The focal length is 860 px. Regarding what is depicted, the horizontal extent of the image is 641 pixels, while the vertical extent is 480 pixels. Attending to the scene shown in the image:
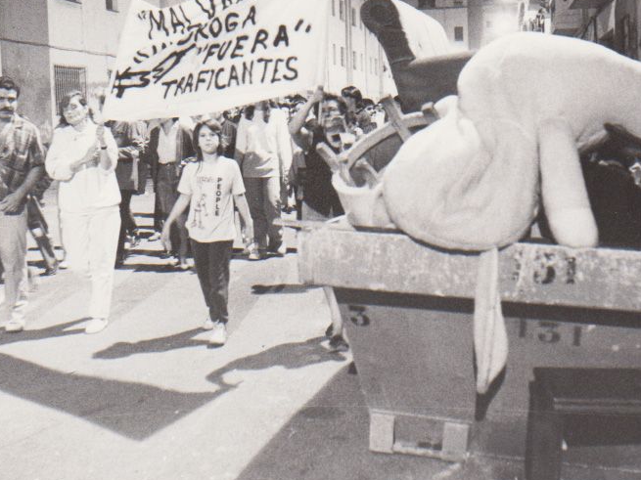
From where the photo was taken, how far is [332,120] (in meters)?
7.37

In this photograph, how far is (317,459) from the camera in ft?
13.8

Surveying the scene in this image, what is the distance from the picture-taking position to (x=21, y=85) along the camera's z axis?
20.4 meters

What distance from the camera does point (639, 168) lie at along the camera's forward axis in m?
3.63

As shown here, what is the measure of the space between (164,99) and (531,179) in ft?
11.9

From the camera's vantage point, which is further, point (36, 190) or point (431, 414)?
point (36, 190)

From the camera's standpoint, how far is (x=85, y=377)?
225 inches

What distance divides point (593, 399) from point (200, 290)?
607 centimetres

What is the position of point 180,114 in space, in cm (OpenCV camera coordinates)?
(-97, -87, 596)

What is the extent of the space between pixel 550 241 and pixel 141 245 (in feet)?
30.3

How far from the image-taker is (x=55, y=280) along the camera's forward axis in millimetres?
9399

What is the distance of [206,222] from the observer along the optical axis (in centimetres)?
639

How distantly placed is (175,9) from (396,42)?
2.46m

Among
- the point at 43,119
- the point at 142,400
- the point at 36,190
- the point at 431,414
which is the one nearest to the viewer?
the point at 431,414

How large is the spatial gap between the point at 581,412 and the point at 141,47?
4504mm

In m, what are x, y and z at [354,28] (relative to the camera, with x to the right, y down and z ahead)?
(2.09, -12.95, 52.60)

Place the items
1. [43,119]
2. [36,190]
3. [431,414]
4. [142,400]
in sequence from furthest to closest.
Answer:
[43,119] → [36,190] → [142,400] → [431,414]

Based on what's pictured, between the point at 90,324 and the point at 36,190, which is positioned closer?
the point at 90,324

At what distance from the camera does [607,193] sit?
11.9ft

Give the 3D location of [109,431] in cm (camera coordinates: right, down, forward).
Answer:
(-114, 104, 466)

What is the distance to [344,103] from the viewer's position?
779cm

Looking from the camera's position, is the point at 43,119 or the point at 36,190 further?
the point at 43,119

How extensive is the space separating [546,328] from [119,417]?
2.63 m
